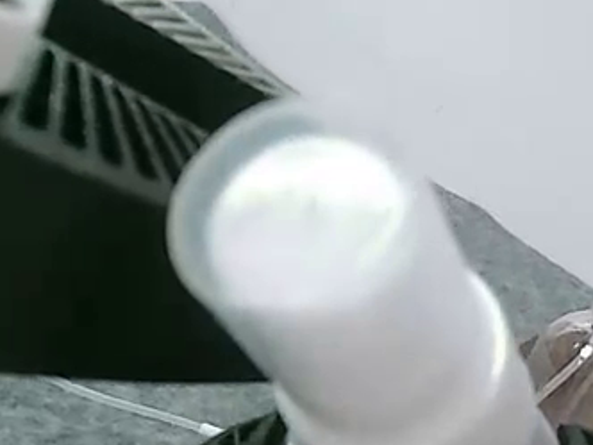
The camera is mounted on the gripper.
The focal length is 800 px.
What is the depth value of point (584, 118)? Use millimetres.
511

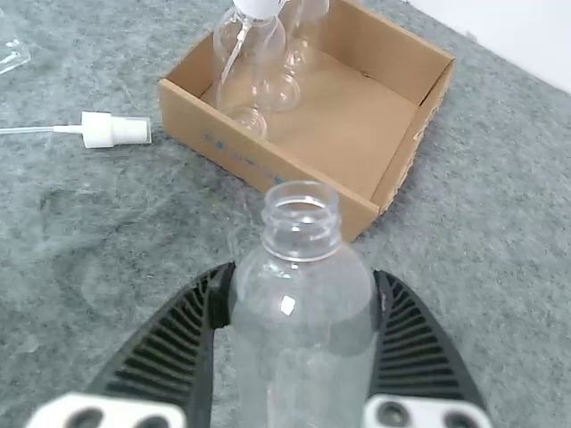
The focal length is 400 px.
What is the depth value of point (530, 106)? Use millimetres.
391

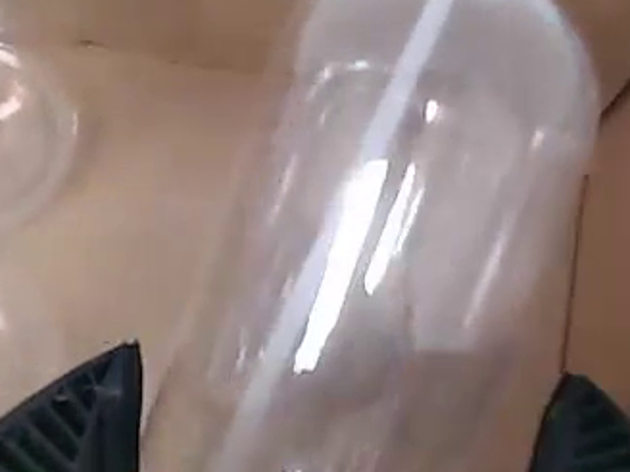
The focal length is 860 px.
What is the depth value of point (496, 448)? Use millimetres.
159

